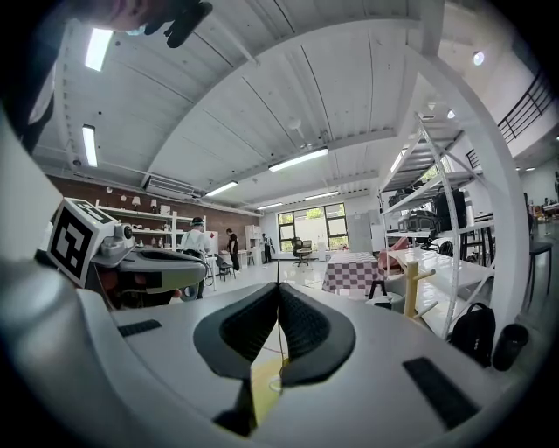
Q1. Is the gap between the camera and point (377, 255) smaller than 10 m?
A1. yes

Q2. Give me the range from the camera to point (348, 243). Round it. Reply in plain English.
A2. Maybe 5.2 m.

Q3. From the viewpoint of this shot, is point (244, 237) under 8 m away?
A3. yes

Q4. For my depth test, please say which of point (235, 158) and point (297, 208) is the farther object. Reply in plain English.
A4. Point (297, 208), by depth.

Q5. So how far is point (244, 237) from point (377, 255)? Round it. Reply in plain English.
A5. That's roughly 5.8 m.

